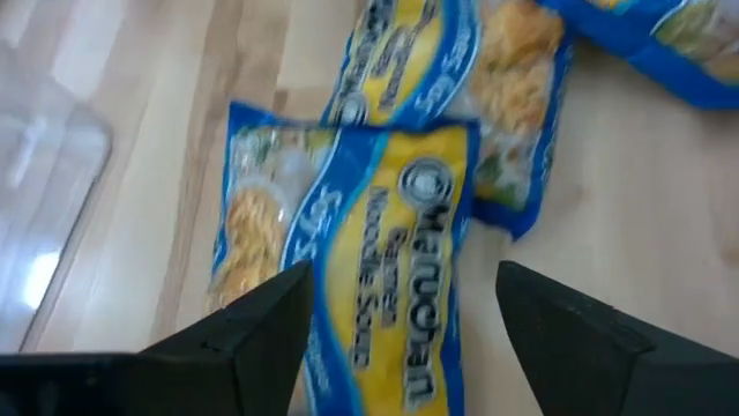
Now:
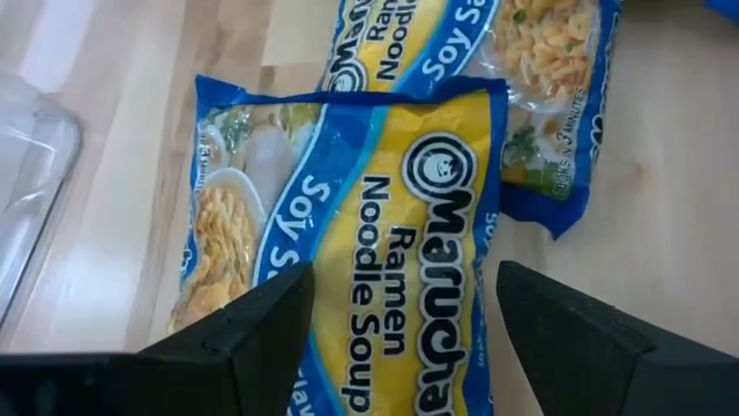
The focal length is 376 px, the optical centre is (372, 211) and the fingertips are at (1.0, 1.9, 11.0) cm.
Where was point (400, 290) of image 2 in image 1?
[395, 276]
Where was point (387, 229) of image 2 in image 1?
[386, 229]
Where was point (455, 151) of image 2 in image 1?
[439, 172]
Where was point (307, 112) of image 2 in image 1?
[325, 136]
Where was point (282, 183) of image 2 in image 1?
[304, 191]
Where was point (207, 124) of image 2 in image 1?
[239, 140]
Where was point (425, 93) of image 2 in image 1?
[417, 124]
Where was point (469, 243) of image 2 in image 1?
[447, 242]
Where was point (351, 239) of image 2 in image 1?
[358, 236]
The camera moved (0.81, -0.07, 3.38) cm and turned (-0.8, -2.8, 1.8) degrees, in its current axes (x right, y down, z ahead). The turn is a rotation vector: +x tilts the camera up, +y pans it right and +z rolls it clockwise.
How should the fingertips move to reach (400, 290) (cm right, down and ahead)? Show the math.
Same point in image 1: (395, 276)
Lens distortion: small
Corrected for the turn = (395, 276) rotated by (0.8, 2.8, -1.8) degrees = (415, 270)
Parallax in y = 270 − 290 = -20 px
Pixels from centre = 270 − 211 = 59 px
Depth = (focal length × move down − pixels from centre × move ahead) / parallax = (376 × (-0.07) − 59 × 3.38) / (-20) = (-26.32 − 199.42) / (-20) = -225.74 / (-20) = 11.3 cm
Right of the camera = (x − centre x) × depth / focal length = (400 − 372) × 11.3 / 376 = 0.8 cm
Down from the camera = (y − centre y) × depth / focal length = (290 − 211) × 11.3 / 376 = 2.4 cm
From the fingertips = (right, down, depth) − fingertips = (0.8, 2.4, 11.3) − (1.0, 1.9, 11.0) = (-0.2, 0.5, 0.3) cm
Would the fingertips close on that exact spot? yes
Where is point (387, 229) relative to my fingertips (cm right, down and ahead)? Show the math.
Same point in image 1: (386, 229)
Lens distortion: small
Corrected for the turn = (386, 229) rotated by (0.8, 2.8, -1.8) degrees = (405, 223)
Parallax in x = 405 − 387 = 18 px
Pixels from centre = 405 − 372 = 33 px
Depth = (focal length × move right − pixels from centre × move ahead) / parallax = (376 × 0.81 − 33 × 3.38) / 18 = (304.56 − 111.54) / 18 = 193.02 / 18 = 10.7 cm
Right of the camera = (x − centre x) × depth / focal length = (387 − 372) × 10.7 / 376 = 0.4 cm
Down from the camera = (y − centre y) × depth / focal length = (229 − 211) × 10.7 / 376 = 0.5 cm
From the fingertips = (right, down, depth) − fingertips = (0.4, 0.5, 10.7) − (1.0, 1.9, 11.0) = (-0.6, -1.4, -0.3) cm
Would the fingertips close on that exact spot? maybe
